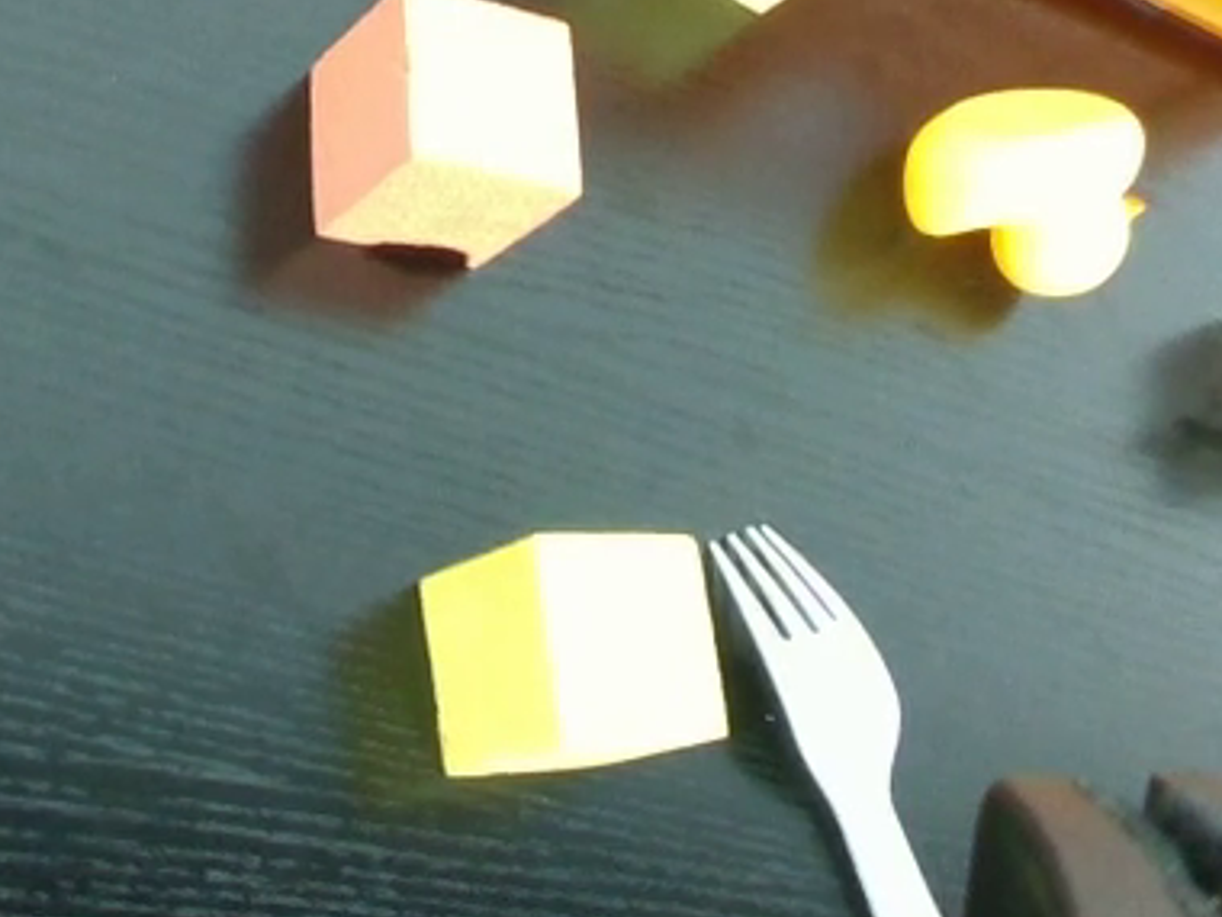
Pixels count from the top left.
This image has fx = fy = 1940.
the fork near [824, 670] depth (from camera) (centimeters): 38.1
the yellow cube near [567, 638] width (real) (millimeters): 49
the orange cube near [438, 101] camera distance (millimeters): 341
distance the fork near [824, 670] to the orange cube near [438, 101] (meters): 0.136
